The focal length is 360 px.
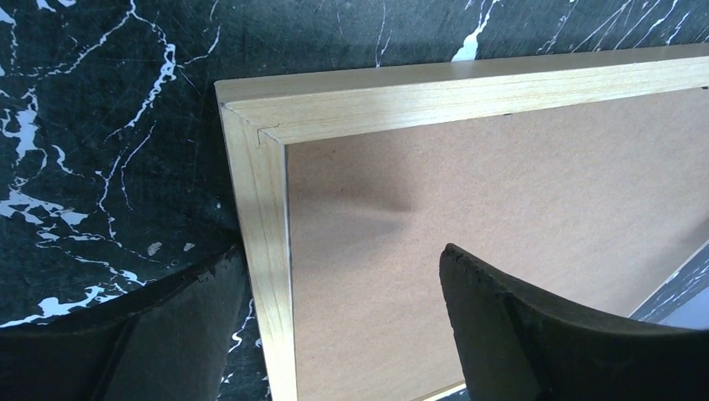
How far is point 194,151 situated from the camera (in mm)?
115

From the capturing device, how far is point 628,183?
0.724 ft

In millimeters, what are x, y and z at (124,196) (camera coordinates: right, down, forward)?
(-72, -2, 116)

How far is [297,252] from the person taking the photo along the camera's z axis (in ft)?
0.501

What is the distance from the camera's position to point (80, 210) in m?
0.114

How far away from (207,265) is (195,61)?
0.060 m

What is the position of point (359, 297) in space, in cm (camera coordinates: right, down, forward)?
(0.6, 5.0, 19.2)

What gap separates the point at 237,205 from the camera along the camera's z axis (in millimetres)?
122

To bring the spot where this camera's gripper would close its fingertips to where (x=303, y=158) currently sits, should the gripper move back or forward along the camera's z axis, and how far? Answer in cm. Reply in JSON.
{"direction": "back", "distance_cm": 2.7}

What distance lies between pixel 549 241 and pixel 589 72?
0.123 m

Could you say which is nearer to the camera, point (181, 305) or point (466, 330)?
point (181, 305)

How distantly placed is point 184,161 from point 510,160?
0.136 m

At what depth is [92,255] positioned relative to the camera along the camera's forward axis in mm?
126

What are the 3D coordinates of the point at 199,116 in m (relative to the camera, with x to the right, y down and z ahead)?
(-0.045, -0.026, 0.108)

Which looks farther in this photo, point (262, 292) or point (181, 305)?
point (262, 292)

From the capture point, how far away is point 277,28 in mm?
101

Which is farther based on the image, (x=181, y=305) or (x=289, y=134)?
(x=289, y=134)

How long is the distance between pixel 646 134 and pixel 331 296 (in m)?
0.189

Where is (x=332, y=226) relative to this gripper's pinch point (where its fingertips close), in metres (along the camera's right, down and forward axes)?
(-0.004, -0.008, 0.001)

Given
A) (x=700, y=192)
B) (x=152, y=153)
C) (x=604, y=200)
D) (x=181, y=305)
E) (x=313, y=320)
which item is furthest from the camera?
(x=700, y=192)

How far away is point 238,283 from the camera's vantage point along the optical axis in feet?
0.448

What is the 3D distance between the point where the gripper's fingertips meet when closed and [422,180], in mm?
44

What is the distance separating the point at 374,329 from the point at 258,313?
0.085 m

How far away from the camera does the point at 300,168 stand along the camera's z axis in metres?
0.125

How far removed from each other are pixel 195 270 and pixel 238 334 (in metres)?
0.096

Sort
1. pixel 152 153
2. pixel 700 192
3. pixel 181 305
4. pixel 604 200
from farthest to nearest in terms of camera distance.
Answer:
pixel 700 192 > pixel 604 200 > pixel 152 153 > pixel 181 305

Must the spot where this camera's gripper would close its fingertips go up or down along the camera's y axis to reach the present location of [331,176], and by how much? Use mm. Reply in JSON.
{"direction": "up", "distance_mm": 28}
